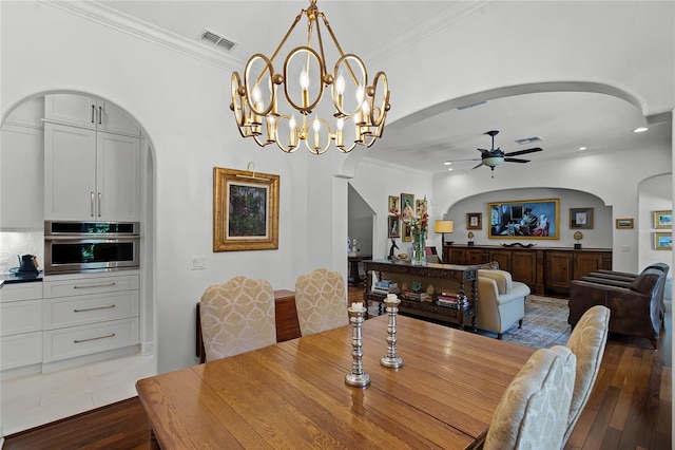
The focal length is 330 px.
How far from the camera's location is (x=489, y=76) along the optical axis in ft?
7.49

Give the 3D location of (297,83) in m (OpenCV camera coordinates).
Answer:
(-0.43, -1.53, 3.55)

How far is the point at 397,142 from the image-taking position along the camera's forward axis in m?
5.85

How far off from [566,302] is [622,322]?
8.29 feet

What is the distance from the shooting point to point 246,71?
5.11 ft

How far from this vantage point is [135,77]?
8.46 feet

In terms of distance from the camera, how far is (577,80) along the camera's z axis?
195 cm

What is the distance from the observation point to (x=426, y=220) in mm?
4383

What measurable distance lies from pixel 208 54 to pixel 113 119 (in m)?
1.37

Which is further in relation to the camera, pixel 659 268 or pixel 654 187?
pixel 654 187

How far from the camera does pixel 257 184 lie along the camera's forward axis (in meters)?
3.31

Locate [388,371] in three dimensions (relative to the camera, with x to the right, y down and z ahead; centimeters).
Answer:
(24, 69, 154)

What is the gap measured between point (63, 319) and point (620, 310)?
6.28 metres

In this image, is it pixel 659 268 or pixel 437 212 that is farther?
pixel 437 212

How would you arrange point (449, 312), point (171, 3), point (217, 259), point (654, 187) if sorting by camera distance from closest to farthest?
point (171, 3), point (217, 259), point (449, 312), point (654, 187)

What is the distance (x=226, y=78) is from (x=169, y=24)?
0.61 meters

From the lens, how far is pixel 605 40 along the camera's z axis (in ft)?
6.07

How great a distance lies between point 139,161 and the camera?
11.8 ft

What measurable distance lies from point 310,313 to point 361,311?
1005 millimetres

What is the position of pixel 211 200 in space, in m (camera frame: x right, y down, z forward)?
(-1.15, -0.23, 2.97)

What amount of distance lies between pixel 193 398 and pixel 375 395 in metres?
0.72

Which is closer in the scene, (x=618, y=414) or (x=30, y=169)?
(x=618, y=414)

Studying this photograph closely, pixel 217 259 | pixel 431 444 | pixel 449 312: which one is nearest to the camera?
pixel 431 444
